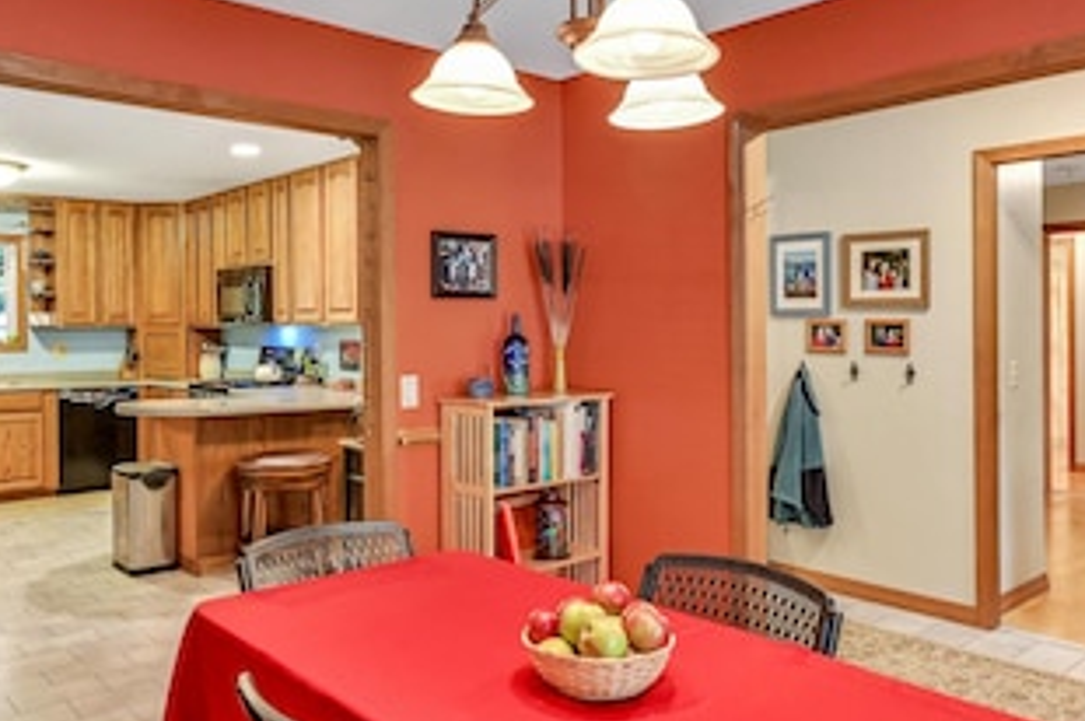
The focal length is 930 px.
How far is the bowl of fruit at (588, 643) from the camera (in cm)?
149.9
